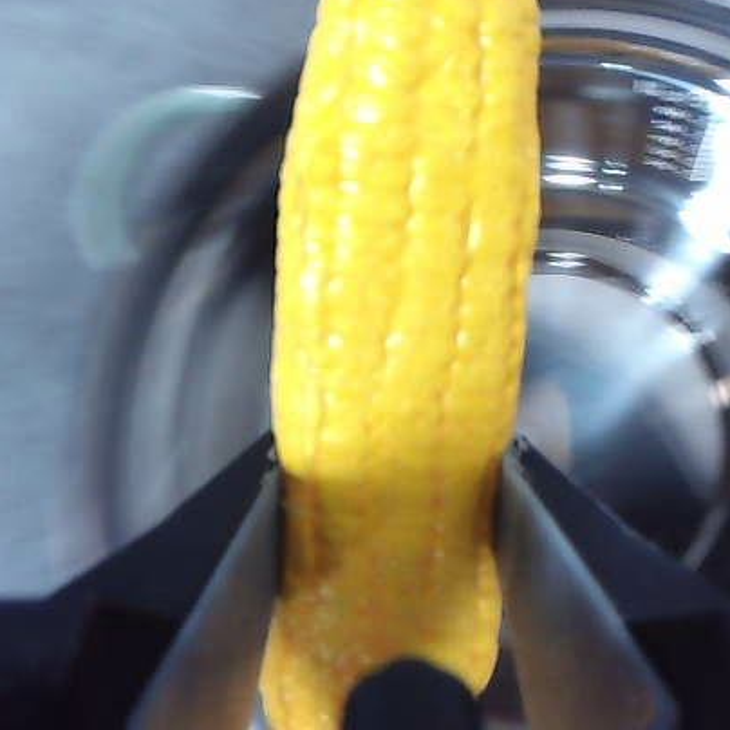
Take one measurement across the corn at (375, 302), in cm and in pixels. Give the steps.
True size ~ 3.4 cm
Edge pixels: (276, 297), (523, 311)
Size in the image = sqrt((523 - 276)**2 + (311 - 297)**2) = 247 px
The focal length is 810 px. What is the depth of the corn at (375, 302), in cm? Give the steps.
Distance = focal length * true size / size in the image = 810 * 3.4 / 247 = 11.1 cm
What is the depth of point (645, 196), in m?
0.293
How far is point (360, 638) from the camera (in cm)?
11.0
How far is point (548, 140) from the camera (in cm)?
29.2
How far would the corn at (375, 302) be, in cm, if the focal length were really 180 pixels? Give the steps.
Distance = focal length * true size / size in the image = 180 * 3.4 / 247 = 2.5 cm
